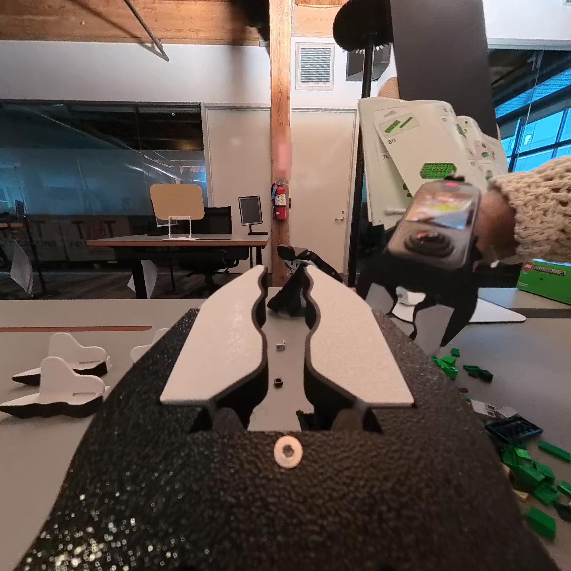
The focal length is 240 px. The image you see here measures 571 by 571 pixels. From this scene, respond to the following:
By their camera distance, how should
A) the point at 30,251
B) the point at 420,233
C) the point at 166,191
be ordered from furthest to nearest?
the point at 30,251 > the point at 166,191 > the point at 420,233

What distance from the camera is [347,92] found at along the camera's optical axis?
129.39 inches

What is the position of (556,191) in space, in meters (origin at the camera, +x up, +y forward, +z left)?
(0.076, 0.193, -0.219)

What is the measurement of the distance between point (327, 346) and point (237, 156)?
3963 mm

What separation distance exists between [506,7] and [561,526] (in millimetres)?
3569

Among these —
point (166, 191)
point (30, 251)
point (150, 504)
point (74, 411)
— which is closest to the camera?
point (150, 504)

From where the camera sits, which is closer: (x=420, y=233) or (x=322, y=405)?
(x=322, y=405)

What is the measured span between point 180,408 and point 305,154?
157.08 inches

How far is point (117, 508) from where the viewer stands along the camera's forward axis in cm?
4.2

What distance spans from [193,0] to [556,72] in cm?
466.4

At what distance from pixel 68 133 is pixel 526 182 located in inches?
205.06

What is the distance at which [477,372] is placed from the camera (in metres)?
0.264

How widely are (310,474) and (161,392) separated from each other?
0.140ft

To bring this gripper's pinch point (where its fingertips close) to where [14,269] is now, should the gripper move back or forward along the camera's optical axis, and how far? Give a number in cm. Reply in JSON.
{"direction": "forward", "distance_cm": 215.8}

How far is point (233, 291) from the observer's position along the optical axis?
105mm

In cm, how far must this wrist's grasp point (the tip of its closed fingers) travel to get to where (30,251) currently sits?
497.9

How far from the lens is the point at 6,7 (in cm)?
290.4

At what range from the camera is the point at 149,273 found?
2.176 meters

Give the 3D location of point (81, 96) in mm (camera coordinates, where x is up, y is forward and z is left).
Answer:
(2543, 3218, 2743)

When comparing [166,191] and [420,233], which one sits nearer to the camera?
[420,233]

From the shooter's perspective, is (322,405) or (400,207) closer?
(322,405)

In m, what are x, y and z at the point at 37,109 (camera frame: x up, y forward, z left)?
(2.488, 3.394, 3.516)

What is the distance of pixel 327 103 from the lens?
3309 millimetres

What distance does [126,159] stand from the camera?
3.672 m

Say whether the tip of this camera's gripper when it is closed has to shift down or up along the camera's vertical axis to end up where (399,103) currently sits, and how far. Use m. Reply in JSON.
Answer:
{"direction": "up", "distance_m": 0.253}

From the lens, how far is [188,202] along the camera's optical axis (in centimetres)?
167.4

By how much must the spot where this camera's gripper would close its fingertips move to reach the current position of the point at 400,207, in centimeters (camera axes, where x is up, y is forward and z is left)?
(10.3, 20.1, -16.4)
